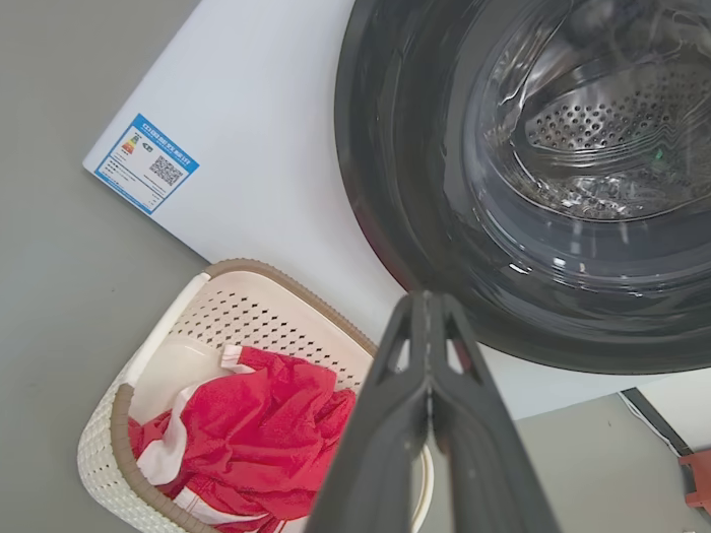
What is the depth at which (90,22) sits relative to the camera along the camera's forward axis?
71.4 cm

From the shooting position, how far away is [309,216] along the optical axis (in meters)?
0.542

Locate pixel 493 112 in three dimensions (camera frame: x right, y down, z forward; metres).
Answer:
(0.119, -0.135, 0.417)

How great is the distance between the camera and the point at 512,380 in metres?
0.626

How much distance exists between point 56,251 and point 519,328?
48.9cm

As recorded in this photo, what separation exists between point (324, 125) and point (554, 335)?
1.039 feet

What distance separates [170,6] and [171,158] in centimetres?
43.0

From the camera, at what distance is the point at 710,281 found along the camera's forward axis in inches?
17.03

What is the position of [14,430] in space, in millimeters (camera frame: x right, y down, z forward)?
(-288, 140, 476)

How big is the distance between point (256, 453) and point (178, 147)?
31.4cm

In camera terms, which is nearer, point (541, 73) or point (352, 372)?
point (541, 73)

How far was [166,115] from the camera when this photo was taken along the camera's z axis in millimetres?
509

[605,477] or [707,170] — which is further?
[605,477]

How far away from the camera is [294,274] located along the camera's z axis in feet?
2.021

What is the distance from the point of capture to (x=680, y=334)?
0.458 metres

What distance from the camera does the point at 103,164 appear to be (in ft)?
1.920

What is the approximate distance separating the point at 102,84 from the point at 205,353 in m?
0.383

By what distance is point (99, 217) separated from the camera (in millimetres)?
606

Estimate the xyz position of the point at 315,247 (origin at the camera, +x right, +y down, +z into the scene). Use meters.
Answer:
(-0.044, -0.022, 0.572)

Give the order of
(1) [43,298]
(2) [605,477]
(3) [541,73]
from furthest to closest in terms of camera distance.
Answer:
(2) [605,477]
(1) [43,298]
(3) [541,73]

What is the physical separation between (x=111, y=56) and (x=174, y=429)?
0.518 m

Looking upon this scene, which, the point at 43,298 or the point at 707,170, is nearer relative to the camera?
the point at 707,170

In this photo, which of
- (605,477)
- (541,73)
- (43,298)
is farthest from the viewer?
(605,477)
